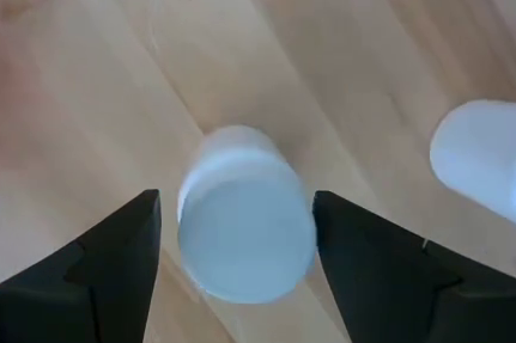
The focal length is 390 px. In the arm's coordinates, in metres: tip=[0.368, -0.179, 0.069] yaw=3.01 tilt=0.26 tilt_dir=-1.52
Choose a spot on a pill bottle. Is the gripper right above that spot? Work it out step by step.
Pill bottle: pixel (244, 215)
Where the gripper would land: (239, 207)
Offset right in the picture ≈ 0.001 m
Offset up in the picture ≈ 0.001 m
Picture right, in the arm's axes = (cos(yaw), sin(yaw)) = (cos(3.01), sin(3.01)) = (-0.991, 0.131)
Picture up, in the arm's axes = (-sin(yaw), cos(yaw)) = (-0.131, -0.991)
Move = offset right · picture right + offset up · picture up = 0.001 · (-0.991, 0.131) + 0.001 · (-0.131, -0.991) = (-0.001, -0.001) m
New position = tip + move = (0.368, -0.179) + (-0.001, -0.001) = (0.367, -0.180) m
Length of the move = √((-0.001)² + (-0.001)²) = 0.001 m
Lined up (within 0.02 m)? 0.001 < 0.02, so yes
